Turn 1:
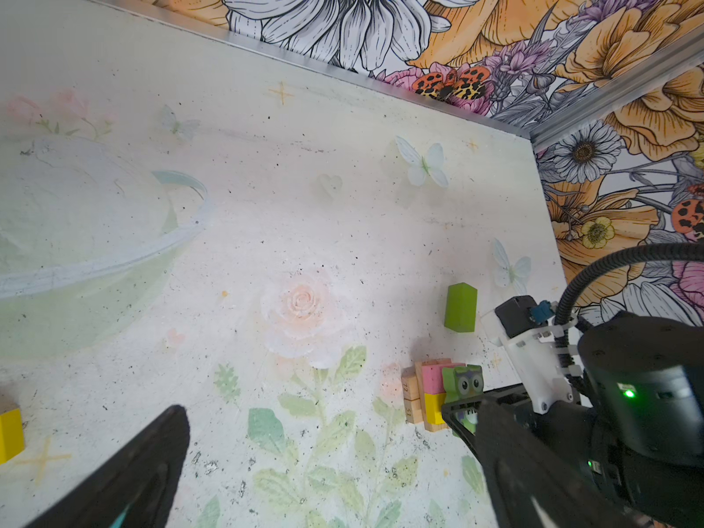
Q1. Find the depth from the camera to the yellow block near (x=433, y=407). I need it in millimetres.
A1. 358 millimeters

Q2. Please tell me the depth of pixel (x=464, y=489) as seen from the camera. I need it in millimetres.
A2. 405 millimeters

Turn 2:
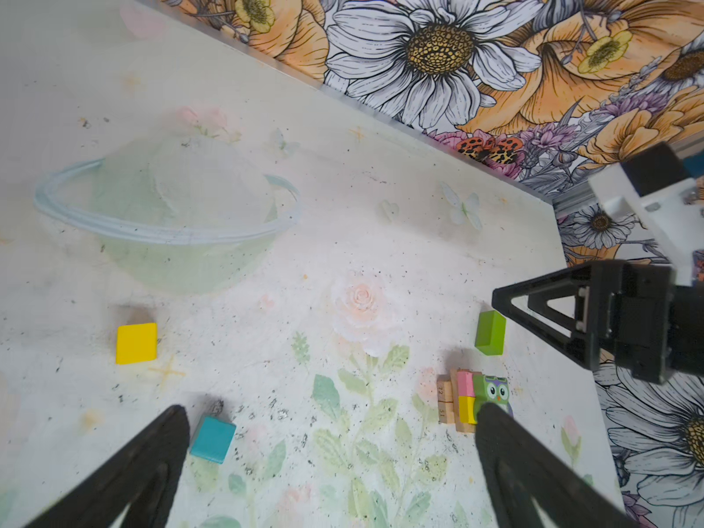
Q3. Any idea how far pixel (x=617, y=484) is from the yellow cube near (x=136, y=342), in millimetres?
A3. 817 millimeters

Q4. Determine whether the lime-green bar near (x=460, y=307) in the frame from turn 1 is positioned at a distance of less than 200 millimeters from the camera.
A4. nope

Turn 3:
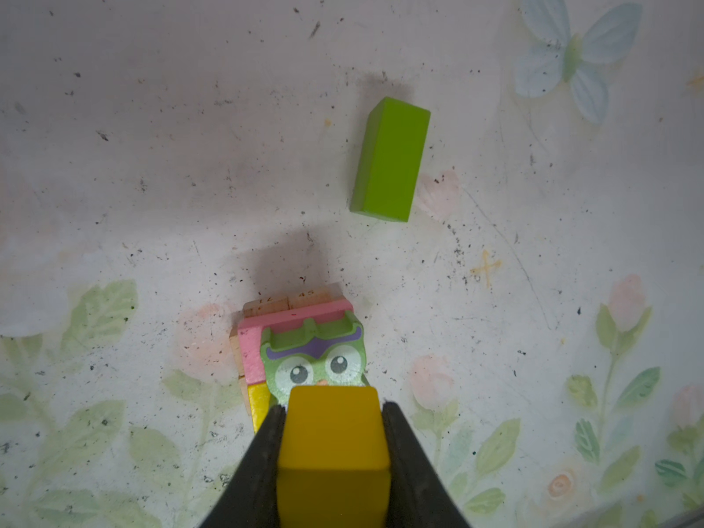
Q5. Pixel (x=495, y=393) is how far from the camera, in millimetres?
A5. 247 millimeters

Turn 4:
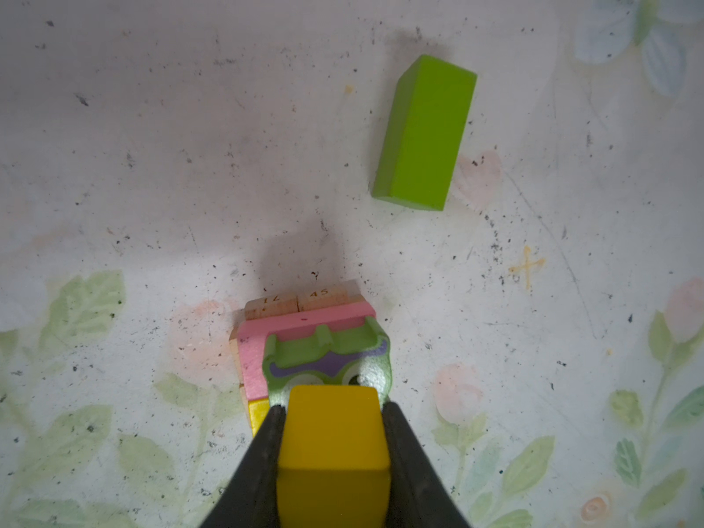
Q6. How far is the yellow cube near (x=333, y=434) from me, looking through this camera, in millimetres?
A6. 80 millimeters

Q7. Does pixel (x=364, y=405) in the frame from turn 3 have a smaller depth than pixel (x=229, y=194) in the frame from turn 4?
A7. yep

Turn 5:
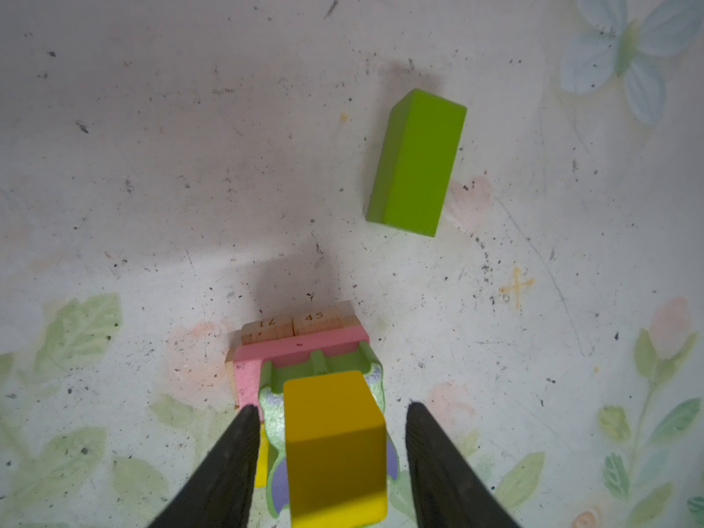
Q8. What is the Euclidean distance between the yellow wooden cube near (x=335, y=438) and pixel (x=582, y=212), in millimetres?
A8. 213 millimeters

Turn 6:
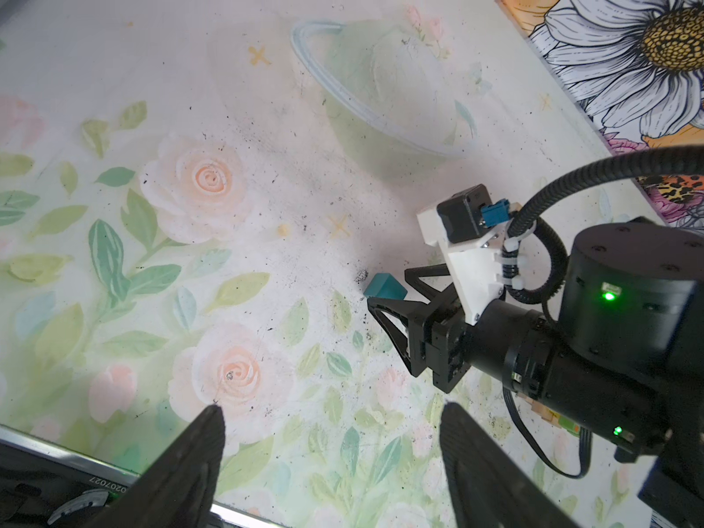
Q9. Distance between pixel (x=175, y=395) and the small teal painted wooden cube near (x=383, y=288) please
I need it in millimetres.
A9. 219 millimeters

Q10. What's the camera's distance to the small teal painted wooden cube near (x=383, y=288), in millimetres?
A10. 324 millimeters

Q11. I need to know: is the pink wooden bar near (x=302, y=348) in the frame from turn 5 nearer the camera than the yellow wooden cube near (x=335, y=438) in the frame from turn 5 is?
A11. nope

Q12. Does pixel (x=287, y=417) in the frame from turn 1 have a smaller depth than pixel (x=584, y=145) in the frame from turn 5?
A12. nope

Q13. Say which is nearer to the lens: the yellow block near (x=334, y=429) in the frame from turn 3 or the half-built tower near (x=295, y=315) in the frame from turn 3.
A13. the yellow block

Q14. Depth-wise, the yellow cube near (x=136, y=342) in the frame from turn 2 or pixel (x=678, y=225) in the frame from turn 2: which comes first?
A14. pixel (x=678, y=225) in the frame from turn 2

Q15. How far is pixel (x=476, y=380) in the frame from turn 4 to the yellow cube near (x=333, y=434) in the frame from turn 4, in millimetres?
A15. 156 millimeters

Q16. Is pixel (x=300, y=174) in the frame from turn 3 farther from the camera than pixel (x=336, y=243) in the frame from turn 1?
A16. nope

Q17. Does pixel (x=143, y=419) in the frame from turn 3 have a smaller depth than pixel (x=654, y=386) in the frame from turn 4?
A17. yep

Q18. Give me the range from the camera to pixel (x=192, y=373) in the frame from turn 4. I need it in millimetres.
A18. 163 millimeters

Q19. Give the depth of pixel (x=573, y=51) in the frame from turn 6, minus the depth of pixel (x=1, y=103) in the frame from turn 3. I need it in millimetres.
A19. 368 millimeters

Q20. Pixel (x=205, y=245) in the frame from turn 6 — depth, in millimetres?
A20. 272 millimeters

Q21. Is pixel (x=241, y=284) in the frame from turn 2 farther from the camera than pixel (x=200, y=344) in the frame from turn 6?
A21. yep

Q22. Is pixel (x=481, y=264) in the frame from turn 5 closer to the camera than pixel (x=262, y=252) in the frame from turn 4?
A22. nope

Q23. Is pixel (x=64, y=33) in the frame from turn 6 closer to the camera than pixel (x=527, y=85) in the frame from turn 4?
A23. nope

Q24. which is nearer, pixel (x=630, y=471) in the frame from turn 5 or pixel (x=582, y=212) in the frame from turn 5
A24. pixel (x=582, y=212) in the frame from turn 5

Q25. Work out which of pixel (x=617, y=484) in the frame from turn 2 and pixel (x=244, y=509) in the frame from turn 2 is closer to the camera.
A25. pixel (x=244, y=509) in the frame from turn 2

